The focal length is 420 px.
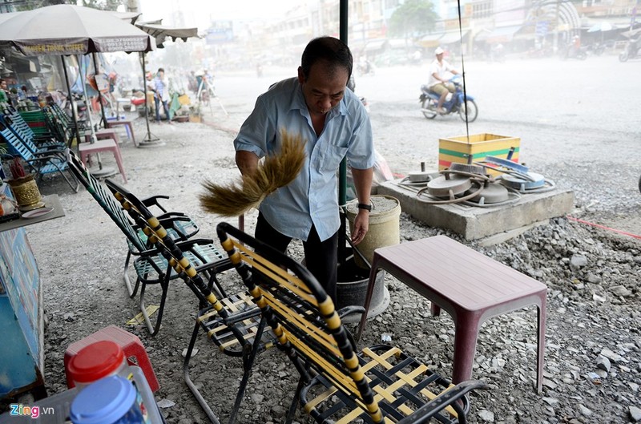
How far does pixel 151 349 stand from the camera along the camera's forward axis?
2684 millimetres

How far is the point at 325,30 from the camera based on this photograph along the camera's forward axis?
148 ft

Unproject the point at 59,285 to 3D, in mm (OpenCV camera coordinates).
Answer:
(-2211, 625, 3566)

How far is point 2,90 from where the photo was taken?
8.67 meters

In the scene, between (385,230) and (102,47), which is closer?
(385,230)

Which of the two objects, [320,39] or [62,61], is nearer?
[320,39]

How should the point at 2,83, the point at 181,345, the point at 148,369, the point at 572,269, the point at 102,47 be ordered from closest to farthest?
the point at 148,369 < the point at 181,345 < the point at 572,269 < the point at 102,47 < the point at 2,83

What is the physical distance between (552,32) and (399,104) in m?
18.7

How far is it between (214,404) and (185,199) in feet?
13.1

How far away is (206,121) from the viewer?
45.5 feet

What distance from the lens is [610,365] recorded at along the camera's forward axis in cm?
239

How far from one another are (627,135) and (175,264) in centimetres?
931

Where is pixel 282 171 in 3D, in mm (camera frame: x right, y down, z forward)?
(-150, -161, 1656)

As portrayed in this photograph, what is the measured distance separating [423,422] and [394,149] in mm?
7316

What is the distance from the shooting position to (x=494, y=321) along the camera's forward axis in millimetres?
2818

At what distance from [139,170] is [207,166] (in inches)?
47.5

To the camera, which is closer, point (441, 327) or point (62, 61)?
point (441, 327)

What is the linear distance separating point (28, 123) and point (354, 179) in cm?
834

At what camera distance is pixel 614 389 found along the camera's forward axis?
7.28 feet

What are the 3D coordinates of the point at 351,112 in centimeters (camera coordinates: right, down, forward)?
(15, -48, 205)

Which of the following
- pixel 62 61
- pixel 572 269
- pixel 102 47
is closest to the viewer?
pixel 572 269

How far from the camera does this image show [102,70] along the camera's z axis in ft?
58.1

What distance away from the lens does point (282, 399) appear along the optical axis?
2246mm
